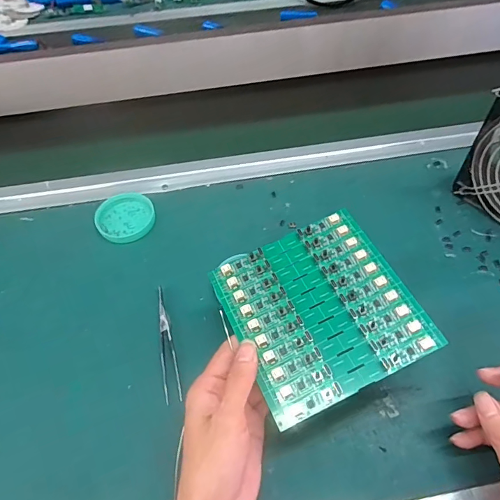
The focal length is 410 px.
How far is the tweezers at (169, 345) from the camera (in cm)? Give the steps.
Opposite edges: (159, 286), (168, 405)
Physical size parallel to the image plane ≈ 11.2 cm
Apparent size = √((168 − 159)² + (405 − 286)²) = 119 px
Distance from the camera = focal length × physical size ÷ apparent size = 410 × 11.2 ÷ 119 = 38.6 cm
